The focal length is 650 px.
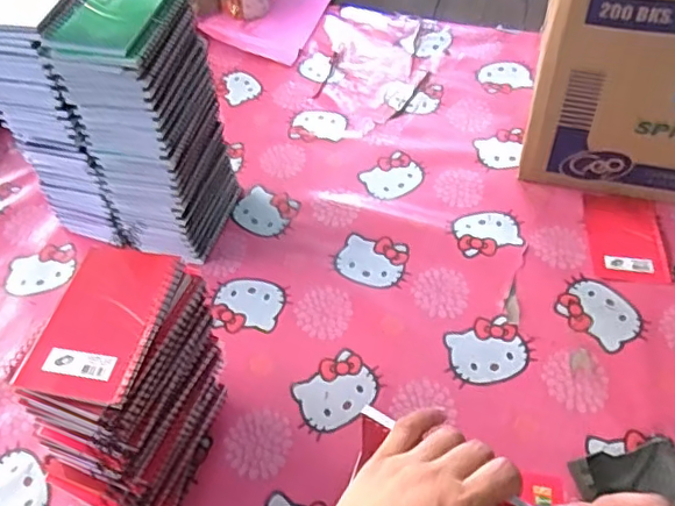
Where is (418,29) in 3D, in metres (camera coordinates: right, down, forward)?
(0.129, -0.359, 1.036)

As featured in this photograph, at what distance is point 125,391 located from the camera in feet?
1.479

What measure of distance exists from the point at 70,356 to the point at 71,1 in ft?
1.118

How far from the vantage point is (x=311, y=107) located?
3.046ft

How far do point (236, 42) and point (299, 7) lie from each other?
0.137 meters

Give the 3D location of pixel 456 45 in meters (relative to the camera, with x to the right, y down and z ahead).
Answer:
(0.184, -0.321, 1.001)

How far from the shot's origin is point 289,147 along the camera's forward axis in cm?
87.5

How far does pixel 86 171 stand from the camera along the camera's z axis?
2.323ft

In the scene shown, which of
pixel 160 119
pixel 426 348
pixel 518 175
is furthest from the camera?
pixel 518 175

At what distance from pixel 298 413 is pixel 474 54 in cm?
63.6

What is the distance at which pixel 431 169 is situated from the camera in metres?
0.840

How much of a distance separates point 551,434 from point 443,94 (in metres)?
0.518

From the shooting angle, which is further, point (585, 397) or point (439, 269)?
point (439, 269)

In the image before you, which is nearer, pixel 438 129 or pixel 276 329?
pixel 276 329

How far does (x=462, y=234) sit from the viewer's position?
2.487 ft

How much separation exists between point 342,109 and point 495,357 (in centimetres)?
43.9

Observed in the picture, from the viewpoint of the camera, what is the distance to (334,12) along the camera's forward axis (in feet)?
3.571

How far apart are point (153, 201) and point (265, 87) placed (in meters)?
0.349

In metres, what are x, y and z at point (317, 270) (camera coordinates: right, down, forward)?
(-0.024, 0.020, 0.739)

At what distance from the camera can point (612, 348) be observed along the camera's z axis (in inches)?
25.91

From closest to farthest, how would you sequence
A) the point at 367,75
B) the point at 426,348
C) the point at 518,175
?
1. the point at 426,348
2. the point at 518,175
3. the point at 367,75

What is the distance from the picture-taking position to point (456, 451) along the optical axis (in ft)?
1.292

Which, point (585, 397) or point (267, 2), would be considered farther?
point (267, 2)
